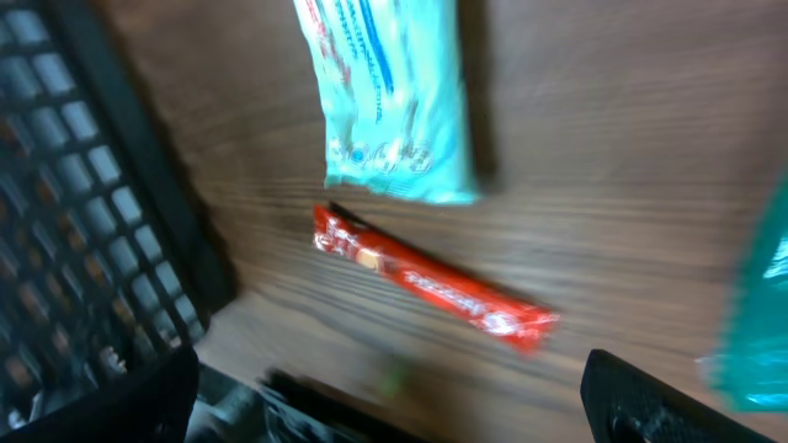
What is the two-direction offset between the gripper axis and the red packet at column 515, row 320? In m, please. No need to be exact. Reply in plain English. Move the gripper 0.07 meters right and 0.06 meters down.
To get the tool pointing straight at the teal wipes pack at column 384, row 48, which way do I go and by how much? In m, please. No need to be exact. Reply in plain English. Go 0.00 meters left and 0.07 meters up.
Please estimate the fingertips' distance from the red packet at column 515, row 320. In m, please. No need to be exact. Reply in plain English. It's 0.13 meters.
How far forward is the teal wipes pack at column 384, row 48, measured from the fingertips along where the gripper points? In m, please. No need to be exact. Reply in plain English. Approx. 0.10 meters.
